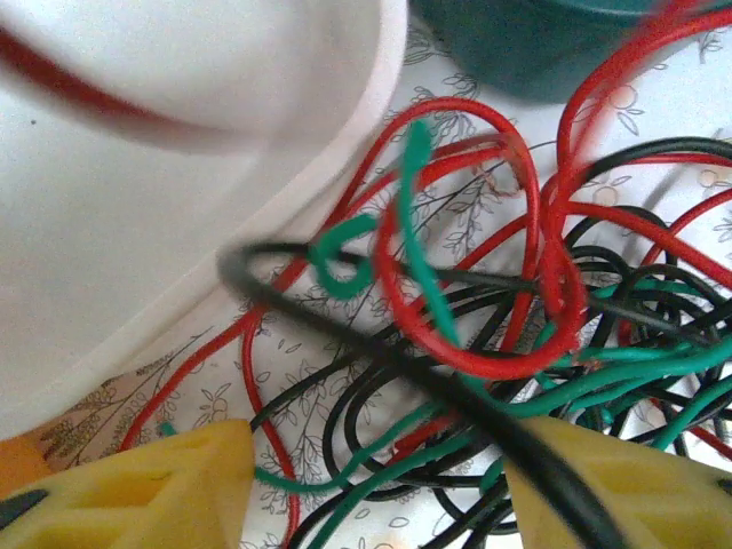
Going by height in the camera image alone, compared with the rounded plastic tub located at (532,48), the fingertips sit lower.
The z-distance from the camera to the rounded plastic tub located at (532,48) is 0.12 metres.
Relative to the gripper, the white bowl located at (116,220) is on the left.
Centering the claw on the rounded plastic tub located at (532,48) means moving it 0.04 metres right and 0.07 metres up.
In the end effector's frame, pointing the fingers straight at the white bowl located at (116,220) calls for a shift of 0.09 metres left and 0.02 metres up.
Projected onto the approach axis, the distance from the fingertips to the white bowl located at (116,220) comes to 0.08 metres.
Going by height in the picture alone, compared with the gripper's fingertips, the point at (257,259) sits higher.
